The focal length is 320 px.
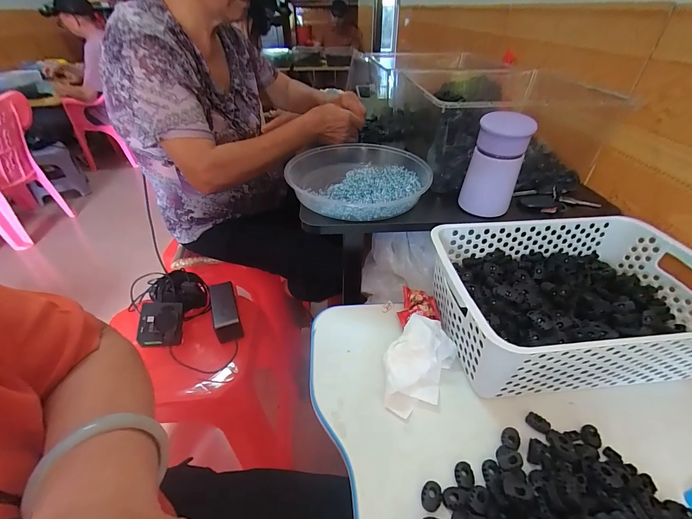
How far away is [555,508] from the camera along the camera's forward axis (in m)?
0.262

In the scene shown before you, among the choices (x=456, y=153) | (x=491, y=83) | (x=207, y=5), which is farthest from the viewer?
(x=491, y=83)

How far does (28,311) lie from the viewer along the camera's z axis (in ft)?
0.787

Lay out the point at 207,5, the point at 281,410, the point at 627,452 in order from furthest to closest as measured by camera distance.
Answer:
the point at 281,410 → the point at 207,5 → the point at 627,452

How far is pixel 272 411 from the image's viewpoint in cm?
101.9

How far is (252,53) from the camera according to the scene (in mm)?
885

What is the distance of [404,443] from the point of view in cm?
32.7

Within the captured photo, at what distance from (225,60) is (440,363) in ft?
2.794

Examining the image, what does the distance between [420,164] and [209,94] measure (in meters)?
0.475

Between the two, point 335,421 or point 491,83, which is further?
point 491,83

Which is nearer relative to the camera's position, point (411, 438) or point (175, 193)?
point (411, 438)

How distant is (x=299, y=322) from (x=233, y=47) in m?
0.824

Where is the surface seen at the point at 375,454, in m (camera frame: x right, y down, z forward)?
(0.030, 0.196, 0.322)

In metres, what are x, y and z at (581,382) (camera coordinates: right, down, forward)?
(0.263, 0.138, 0.358)

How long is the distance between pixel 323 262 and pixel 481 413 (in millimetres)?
481

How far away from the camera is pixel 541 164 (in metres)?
0.595

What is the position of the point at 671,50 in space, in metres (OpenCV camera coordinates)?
(0.480, -0.309, 0.474)

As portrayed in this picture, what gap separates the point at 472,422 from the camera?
0.341m

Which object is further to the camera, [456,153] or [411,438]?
[456,153]

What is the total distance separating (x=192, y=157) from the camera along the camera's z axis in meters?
0.556

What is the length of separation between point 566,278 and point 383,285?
0.862ft

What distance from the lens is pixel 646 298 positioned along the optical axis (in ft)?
1.423

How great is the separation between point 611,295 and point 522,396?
0.201 metres
